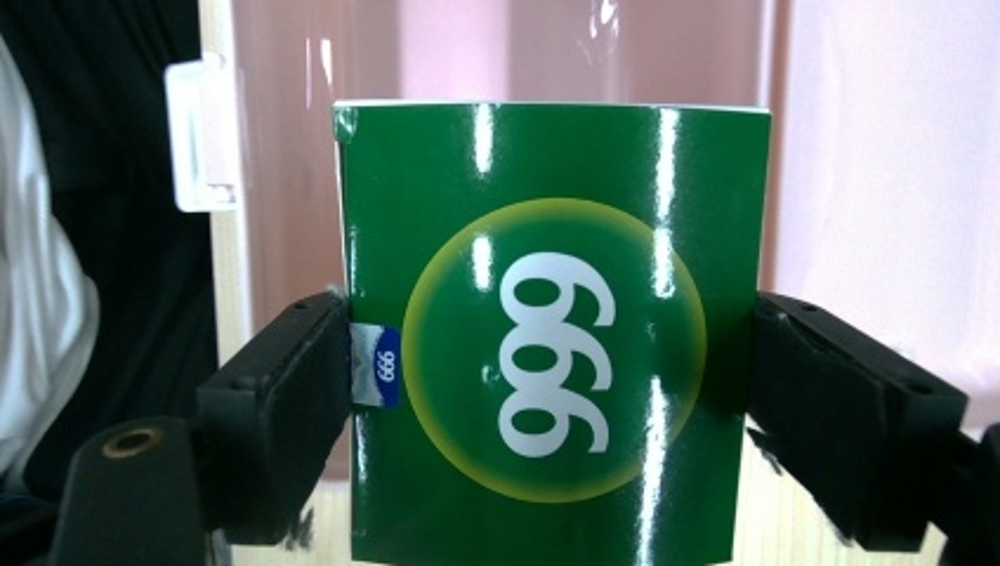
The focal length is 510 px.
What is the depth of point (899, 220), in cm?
25.3
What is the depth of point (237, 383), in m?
0.065
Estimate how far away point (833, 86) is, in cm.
24.3
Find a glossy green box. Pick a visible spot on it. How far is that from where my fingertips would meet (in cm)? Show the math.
Where the fingertips would meet: pixel (539, 312), depth ≈ 11.2 cm
Glossy green box: pixel (553, 220), depth ≈ 8.3 cm
Ahead = object depth − fingertip depth = 8.3 − 11.2 = -2.9 cm
Right of the fingertips ≈ 0.0 cm
Down from the fingertips ≈ -1.7 cm
Distance = √(ahead² + right² + down²) = √((-2.9)² + 0.0² + (-1.7)²) = 3.4 cm
